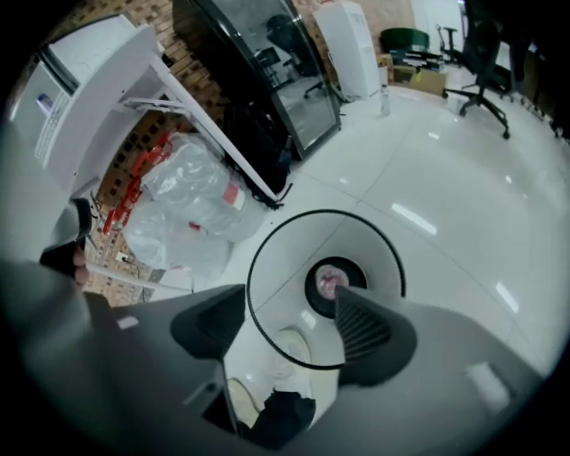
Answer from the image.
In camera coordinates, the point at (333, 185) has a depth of 55.8 centimetres.
